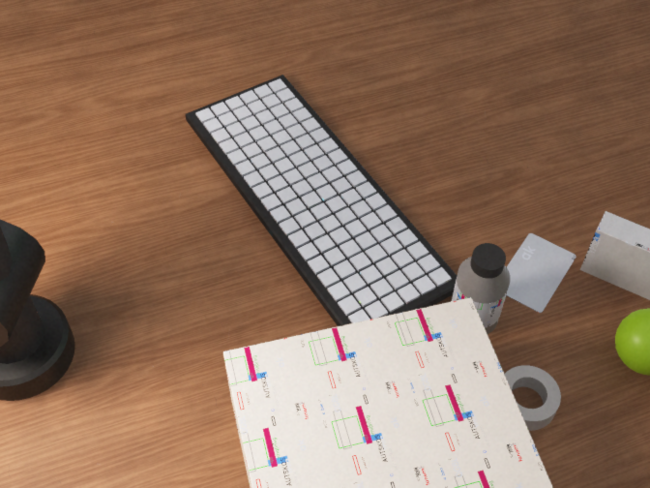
- sensor-to-card at 537,271 distance: 35 inches
- the point at 515,111 distance from lens: 40 inches
- more distant: the point at 290,60 or the bottle at 484,283: the point at 290,60
